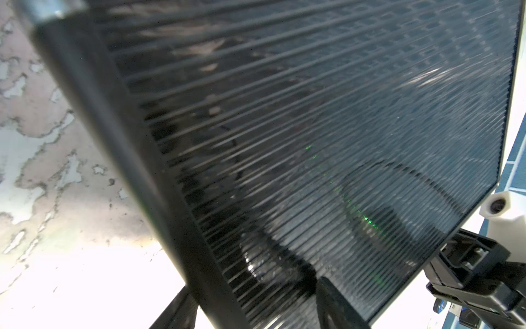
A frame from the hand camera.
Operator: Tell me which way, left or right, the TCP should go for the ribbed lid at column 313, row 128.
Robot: right
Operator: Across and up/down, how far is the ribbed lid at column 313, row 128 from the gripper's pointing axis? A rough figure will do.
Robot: right: 2 cm / up: 7 cm
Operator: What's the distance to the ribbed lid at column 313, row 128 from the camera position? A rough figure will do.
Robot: 8 cm
